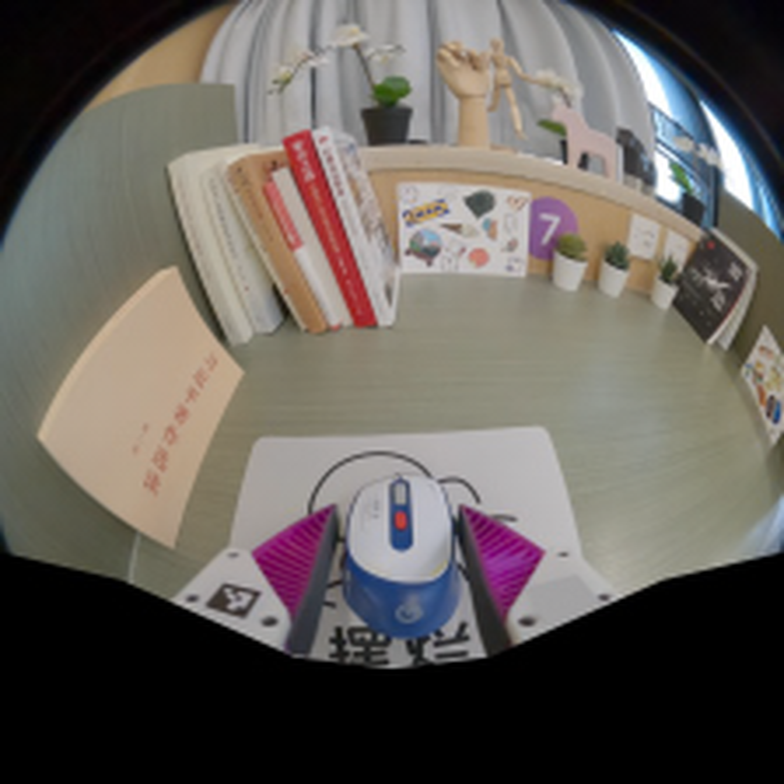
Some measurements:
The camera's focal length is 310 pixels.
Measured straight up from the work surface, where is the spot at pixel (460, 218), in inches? around 3.6 inches
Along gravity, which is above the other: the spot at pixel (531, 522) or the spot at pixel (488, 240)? the spot at pixel (488, 240)
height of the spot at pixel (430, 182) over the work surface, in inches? around 5.9 inches
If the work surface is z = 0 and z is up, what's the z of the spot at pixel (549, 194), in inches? around 5.9 inches
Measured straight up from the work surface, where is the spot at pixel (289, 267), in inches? around 3.5 inches
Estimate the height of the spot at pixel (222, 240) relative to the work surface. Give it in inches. around 5.5 inches
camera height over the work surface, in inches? around 8.1 inches
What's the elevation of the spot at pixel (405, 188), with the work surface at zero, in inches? around 5.5 inches
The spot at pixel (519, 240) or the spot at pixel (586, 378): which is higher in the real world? the spot at pixel (519, 240)
